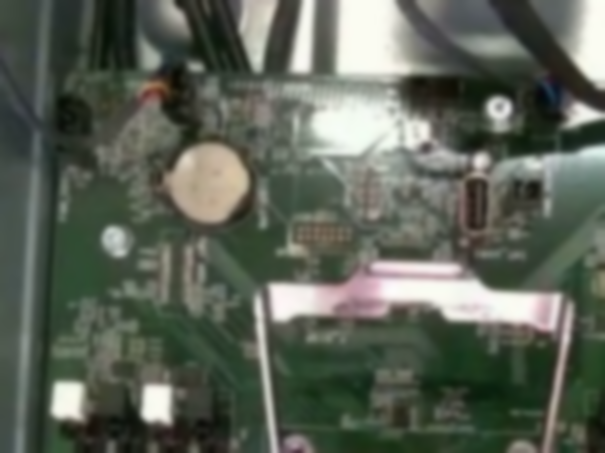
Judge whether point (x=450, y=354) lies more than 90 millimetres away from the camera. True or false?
true
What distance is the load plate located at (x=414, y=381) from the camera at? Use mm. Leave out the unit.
204
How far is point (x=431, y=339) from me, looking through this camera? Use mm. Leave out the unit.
206
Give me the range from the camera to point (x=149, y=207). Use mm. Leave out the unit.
222
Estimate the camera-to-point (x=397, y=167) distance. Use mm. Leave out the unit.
215
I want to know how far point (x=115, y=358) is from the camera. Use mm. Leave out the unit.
215
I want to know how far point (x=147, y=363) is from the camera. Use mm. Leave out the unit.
213
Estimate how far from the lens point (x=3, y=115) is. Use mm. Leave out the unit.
206
